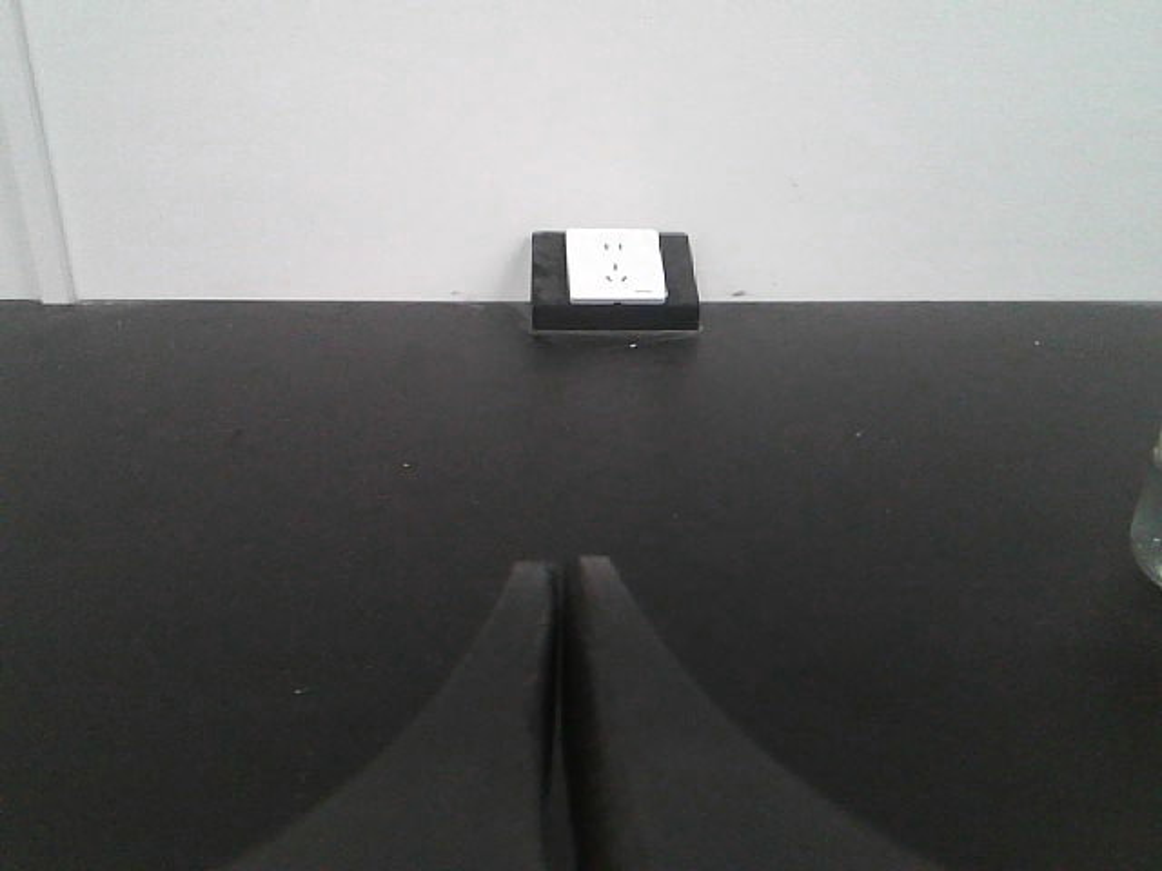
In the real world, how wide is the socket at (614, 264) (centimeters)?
8.3
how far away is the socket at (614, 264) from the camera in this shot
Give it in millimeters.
784
